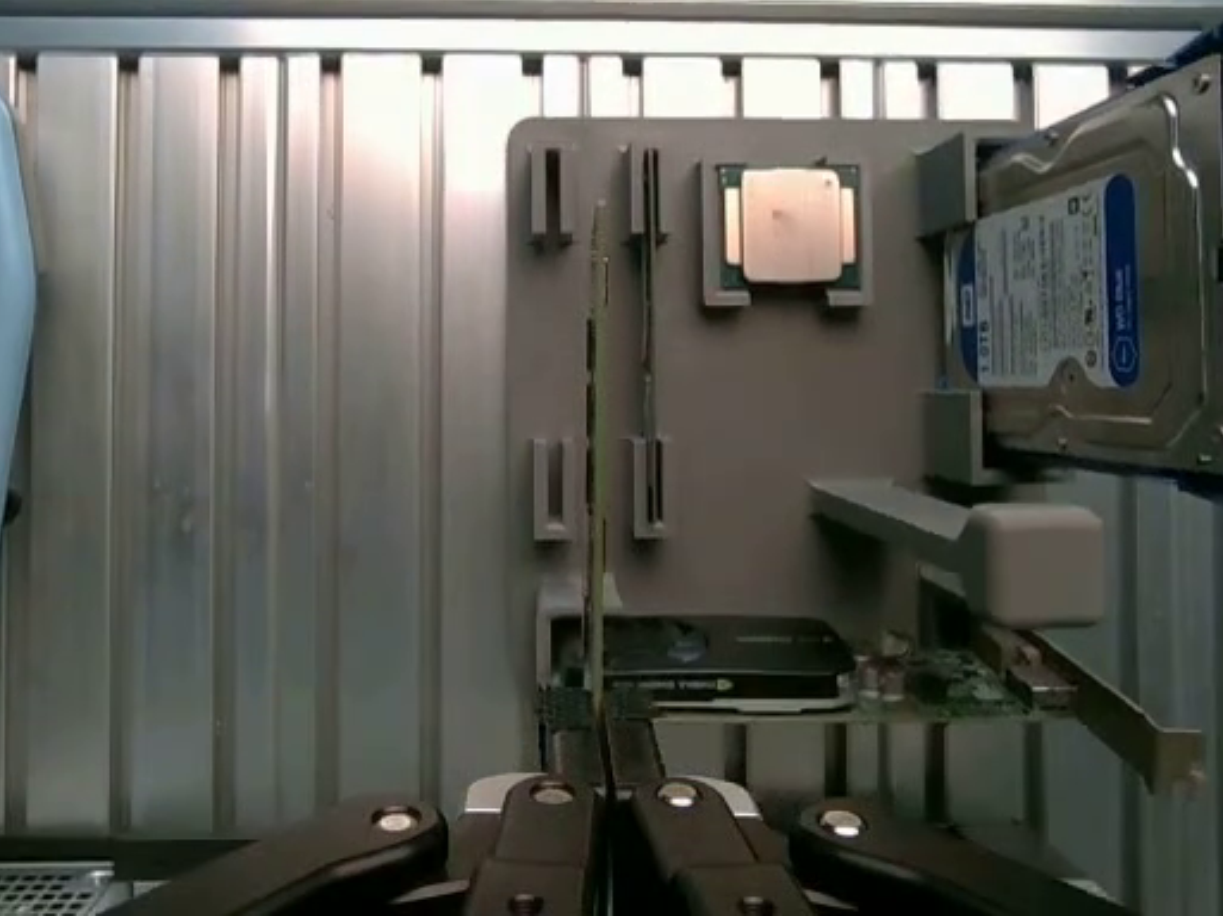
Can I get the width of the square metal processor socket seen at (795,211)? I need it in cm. 3.7 cm
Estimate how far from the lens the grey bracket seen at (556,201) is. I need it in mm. 348 mm
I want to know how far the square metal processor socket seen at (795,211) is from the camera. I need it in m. 0.351 m
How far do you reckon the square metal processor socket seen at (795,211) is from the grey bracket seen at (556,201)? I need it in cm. 8.9 cm
